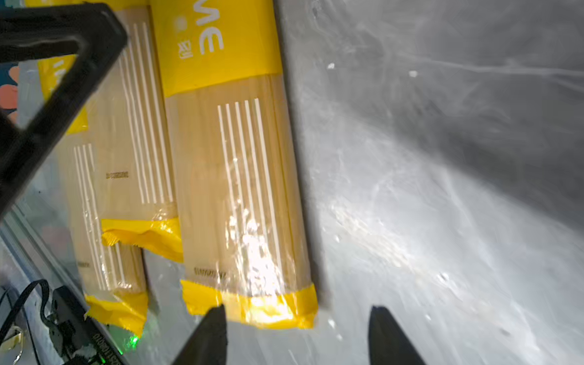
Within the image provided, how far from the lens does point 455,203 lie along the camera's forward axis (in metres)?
0.143

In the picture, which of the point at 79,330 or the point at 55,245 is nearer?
the point at 79,330

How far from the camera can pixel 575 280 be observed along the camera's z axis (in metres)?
0.128

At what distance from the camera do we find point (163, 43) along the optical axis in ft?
0.611

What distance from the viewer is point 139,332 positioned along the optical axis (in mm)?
279

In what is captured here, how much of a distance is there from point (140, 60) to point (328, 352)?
7.88 inches

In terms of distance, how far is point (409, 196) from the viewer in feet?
0.504

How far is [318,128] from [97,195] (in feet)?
0.602

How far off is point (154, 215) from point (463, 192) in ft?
0.603

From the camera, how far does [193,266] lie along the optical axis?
0.209m

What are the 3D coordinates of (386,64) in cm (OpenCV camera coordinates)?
(4.3, -5.1, 14.5)

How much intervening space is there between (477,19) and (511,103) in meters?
0.033

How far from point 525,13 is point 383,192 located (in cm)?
8.8

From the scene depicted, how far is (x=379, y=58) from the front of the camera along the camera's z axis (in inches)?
5.74

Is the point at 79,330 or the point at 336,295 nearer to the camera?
the point at 336,295

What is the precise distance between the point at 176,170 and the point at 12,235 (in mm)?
379

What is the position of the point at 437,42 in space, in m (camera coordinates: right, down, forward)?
(0.060, -0.055, 0.132)

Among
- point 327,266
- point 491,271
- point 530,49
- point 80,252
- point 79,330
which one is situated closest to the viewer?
point 530,49

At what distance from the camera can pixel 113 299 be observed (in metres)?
0.281

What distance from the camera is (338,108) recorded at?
0.534 feet

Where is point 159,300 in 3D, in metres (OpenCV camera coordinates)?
(-0.106, 0.087, 0.285)

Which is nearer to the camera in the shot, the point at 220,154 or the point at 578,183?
the point at 578,183

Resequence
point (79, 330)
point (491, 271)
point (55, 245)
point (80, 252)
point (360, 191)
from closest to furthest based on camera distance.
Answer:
point (491, 271)
point (360, 191)
point (80, 252)
point (79, 330)
point (55, 245)
